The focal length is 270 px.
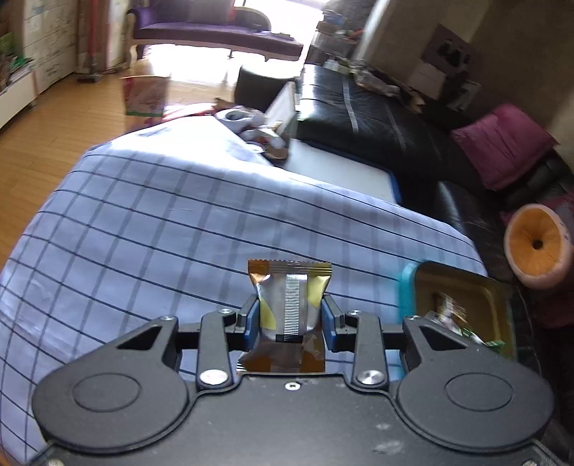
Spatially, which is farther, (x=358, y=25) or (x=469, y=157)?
(x=358, y=25)

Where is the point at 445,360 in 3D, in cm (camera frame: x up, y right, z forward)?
(-3.6, 4.3, 6.2)

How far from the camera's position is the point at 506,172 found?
45.75 inches

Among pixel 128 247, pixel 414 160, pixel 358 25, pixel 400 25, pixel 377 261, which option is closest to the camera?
pixel 128 247

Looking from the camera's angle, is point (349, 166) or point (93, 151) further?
point (349, 166)

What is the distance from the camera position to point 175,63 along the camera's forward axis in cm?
197.4

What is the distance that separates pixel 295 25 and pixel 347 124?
1.818m

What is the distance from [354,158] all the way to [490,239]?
0.678m

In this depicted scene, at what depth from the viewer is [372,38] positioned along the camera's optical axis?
143.5 centimetres

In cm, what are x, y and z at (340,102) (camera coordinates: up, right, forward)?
(68.8, 23.8, 125.6)

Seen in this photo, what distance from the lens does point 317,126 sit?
101.0 cm

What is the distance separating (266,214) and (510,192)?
160.4 cm

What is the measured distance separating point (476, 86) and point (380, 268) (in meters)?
2.190

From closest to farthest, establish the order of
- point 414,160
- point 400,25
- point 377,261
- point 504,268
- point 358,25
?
point 377,261
point 504,268
point 414,160
point 400,25
point 358,25

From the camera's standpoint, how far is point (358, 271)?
0.298 meters

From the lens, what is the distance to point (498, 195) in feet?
4.013

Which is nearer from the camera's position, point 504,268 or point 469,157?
point 504,268

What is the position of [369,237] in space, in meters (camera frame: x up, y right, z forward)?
(-0.003, 0.094, 0.329)

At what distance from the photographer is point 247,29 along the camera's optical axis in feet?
5.781

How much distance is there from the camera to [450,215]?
98.1 centimetres

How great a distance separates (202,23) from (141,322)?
258.7cm

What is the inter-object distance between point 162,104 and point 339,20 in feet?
5.770

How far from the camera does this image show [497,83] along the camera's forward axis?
55.06 inches
